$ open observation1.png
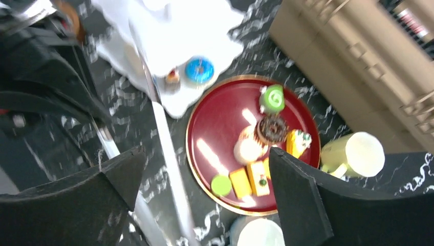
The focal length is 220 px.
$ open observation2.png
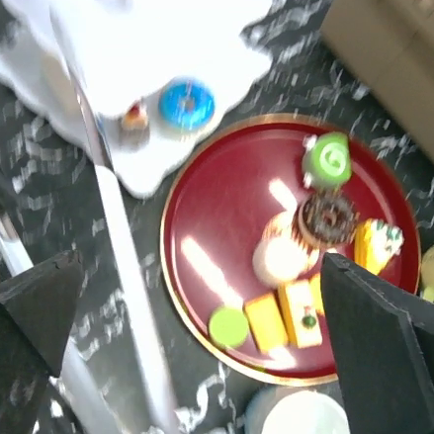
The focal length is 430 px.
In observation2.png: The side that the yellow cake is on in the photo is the right.
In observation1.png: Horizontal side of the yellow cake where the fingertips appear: left
